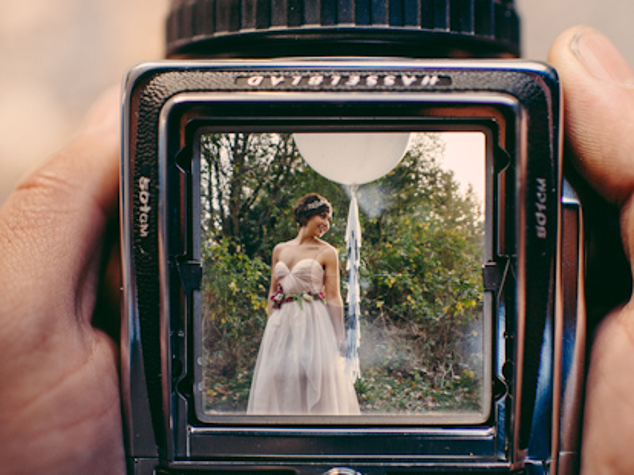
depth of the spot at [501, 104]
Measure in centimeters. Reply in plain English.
From the lens, the spot at [501, 104] is about 20.8 cm away.

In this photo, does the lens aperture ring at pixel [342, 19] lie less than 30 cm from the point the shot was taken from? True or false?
True.

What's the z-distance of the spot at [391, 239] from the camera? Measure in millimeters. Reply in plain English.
Measured from the camera, the spot at [391, 239] is 211 mm away.

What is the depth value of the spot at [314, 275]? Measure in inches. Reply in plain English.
The spot at [314, 275] sits 8.3 in from the camera.

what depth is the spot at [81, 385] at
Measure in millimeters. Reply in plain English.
The camera sees the spot at [81, 385] at a depth of 217 mm.

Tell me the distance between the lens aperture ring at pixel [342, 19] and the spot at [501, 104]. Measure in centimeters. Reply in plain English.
distance from the lens aperture ring at pixel [342, 19] to the spot at [501, 104] is roughly 3.9 cm

